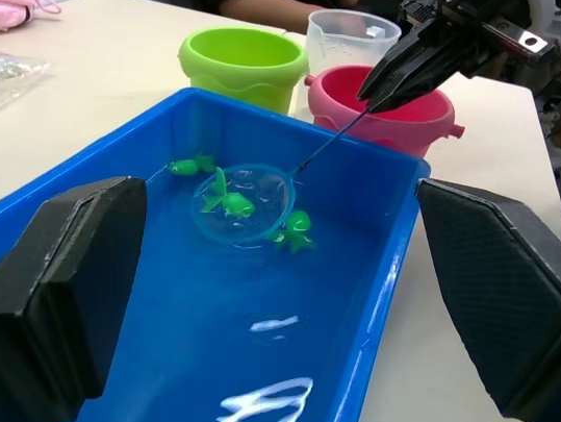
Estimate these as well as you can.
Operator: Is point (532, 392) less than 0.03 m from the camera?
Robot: nope
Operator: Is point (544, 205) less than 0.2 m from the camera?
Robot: nope
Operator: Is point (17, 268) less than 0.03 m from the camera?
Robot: nope
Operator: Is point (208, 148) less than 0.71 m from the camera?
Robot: yep
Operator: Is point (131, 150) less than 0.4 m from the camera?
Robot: yep
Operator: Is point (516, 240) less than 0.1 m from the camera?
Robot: yep
